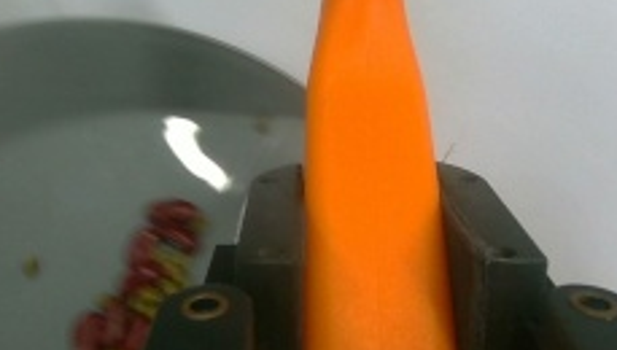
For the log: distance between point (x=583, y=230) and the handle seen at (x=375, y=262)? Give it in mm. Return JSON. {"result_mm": 144}
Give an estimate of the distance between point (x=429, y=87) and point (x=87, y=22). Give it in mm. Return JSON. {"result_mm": 129}
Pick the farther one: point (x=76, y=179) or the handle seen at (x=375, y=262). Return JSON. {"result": "point (x=76, y=179)"}
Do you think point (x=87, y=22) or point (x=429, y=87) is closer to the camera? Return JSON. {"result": "point (x=87, y=22)"}
